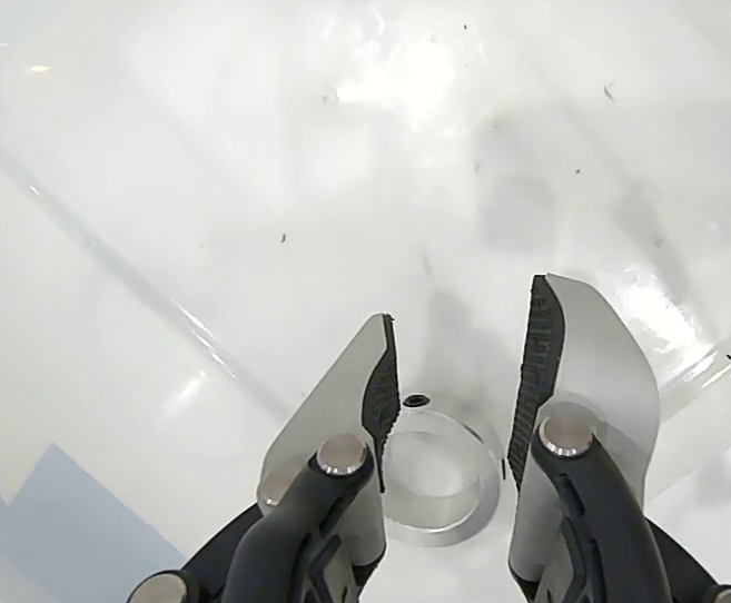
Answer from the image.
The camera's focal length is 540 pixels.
Between the surface at (640,286) and the surface at (108,383), what's the distance, in millimeters?
187

How far does the camera sit from the surface at (640,286), in millimeters?
141

What distance is there between the surface at (610,467) and the surface at (551,562), in millimeters?
18

Which one is farther, camera-wise: the surface at (546,26) or the surface at (551,562)?
surface at (546,26)

